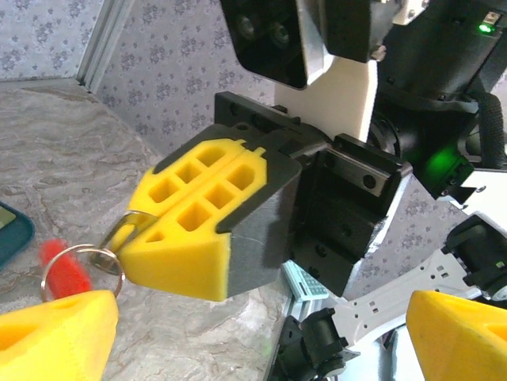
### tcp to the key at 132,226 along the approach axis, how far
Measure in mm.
24 mm.

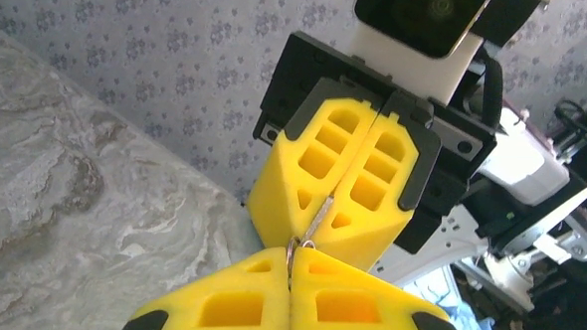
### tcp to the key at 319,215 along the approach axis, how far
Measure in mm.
24 mm.

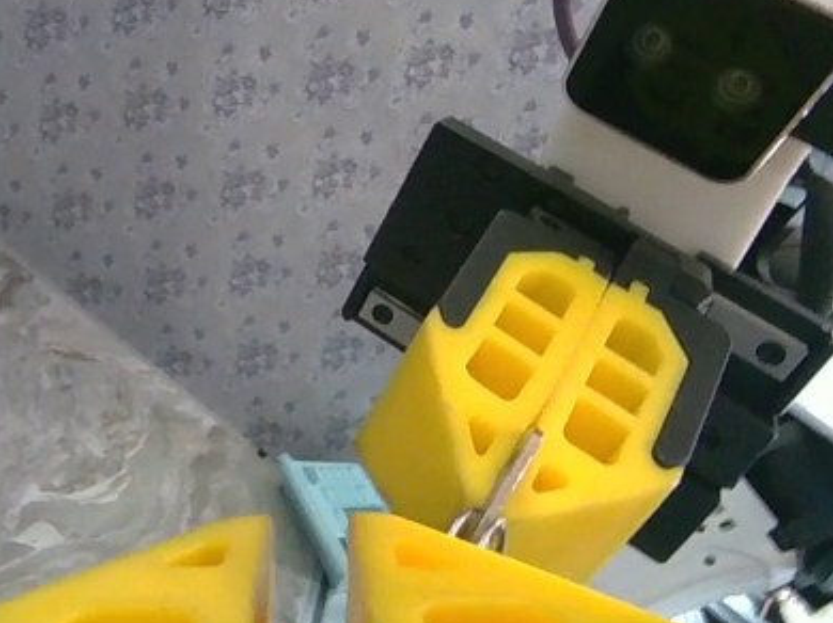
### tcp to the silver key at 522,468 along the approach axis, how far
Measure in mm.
37 mm.

